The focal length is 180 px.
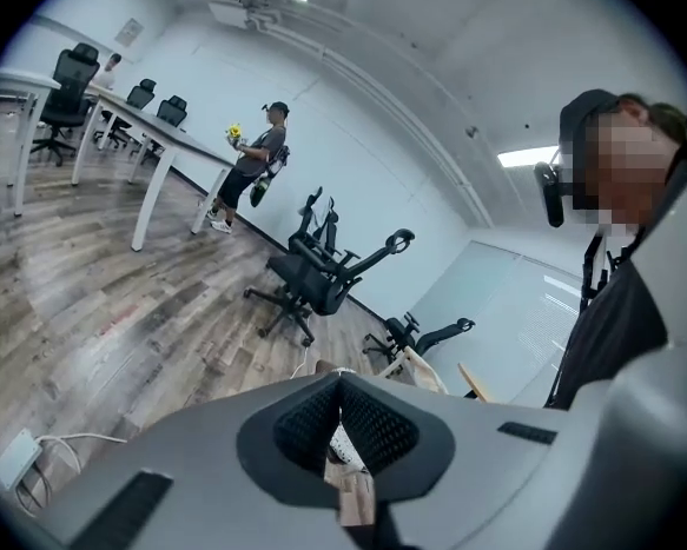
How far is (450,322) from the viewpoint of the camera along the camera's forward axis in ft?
7.823

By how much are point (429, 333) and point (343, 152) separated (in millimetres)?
2897

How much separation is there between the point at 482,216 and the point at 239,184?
3624 mm

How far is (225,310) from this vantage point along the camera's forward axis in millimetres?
1049

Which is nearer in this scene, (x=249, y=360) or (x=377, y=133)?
(x=249, y=360)

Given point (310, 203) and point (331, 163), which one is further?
point (331, 163)

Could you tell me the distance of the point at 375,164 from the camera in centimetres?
262.9

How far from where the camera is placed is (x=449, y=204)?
2.951 m

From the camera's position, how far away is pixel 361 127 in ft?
7.941

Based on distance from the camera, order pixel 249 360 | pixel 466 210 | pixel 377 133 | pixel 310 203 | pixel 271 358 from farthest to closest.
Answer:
pixel 466 210 > pixel 377 133 > pixel 310 203 > pixel 271 358 > pixel 249 360

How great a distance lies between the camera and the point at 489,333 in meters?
1.803

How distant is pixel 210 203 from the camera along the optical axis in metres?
1.362

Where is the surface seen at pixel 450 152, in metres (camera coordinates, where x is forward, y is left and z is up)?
(2.411, -1.774, 2.044)

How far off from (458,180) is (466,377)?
2800 mm

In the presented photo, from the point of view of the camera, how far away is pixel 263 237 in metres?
2.746

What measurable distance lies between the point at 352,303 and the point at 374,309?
0.427 m

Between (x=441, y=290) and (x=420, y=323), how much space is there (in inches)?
27.00

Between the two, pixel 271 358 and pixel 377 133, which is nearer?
pixel 271 358

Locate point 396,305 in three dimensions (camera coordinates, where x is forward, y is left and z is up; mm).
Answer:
(3290, -1010, -578)

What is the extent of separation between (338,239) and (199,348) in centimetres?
248.3

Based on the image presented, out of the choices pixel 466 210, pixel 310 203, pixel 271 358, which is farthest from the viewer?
pixel 466 210

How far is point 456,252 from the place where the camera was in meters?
3.081

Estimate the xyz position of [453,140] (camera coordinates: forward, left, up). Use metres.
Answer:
(2.334, -1.819, 2.246)
